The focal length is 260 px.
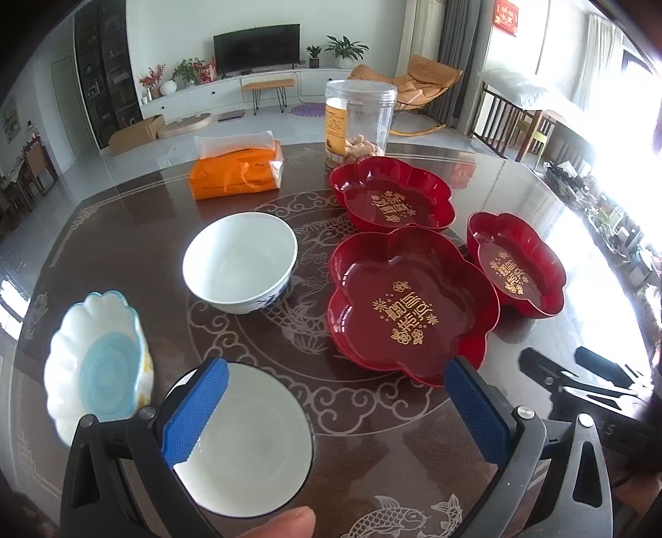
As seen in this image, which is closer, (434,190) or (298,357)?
(298,357)

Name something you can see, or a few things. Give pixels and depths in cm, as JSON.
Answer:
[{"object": "plain white bowl", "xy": [248, 447], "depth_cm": 15.7}, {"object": "orange tissue pack", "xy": [236, 172], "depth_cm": 33.7}]

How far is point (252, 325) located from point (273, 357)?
0.041m

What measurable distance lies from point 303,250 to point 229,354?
0.482ft

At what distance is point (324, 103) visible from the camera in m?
2.100

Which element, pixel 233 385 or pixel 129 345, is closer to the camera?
pixel 233 385

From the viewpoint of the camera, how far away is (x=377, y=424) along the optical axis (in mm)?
196

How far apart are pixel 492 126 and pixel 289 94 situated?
1.968 meters

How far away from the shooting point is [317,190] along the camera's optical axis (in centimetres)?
37.6

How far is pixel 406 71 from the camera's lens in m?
1.790

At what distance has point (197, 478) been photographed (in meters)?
0.125

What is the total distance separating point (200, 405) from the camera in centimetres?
8.2

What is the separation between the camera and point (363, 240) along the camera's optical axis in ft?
0.880

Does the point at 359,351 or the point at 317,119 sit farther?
the point at 317,119

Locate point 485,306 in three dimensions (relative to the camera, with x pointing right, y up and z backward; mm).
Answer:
(161, -23, -238)

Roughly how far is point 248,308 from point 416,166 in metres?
0.418

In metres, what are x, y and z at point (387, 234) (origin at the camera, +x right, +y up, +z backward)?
(0.057, 0.055, -0.271)

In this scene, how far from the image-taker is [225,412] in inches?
6.52
